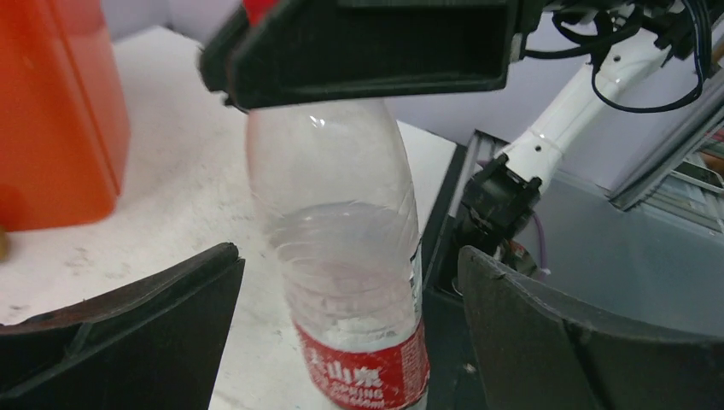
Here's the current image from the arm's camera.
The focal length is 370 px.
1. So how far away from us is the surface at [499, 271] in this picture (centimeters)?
11.0 cm
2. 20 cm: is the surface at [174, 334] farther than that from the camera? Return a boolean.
false
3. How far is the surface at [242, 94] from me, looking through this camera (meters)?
0.095 m
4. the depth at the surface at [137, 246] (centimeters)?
44.3 cm
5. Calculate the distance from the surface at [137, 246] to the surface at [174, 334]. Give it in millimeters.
412 mm
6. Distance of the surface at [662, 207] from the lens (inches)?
28.4 in
